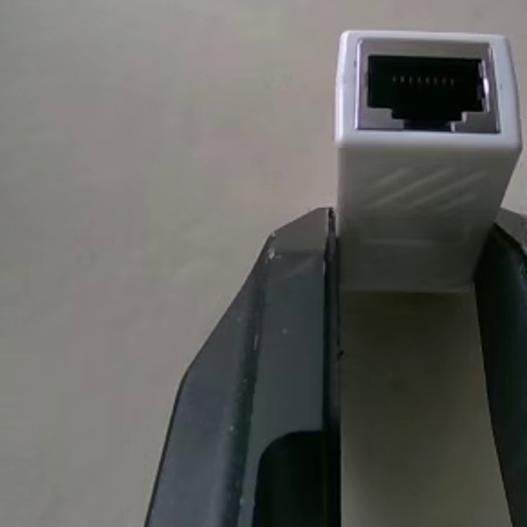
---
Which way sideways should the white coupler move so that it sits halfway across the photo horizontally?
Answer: Left.
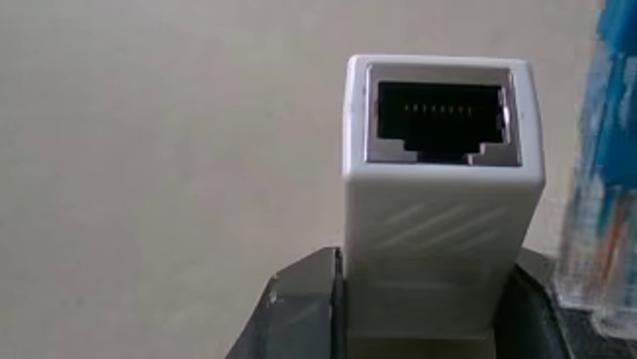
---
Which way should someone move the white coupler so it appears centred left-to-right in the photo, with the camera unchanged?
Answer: Left.
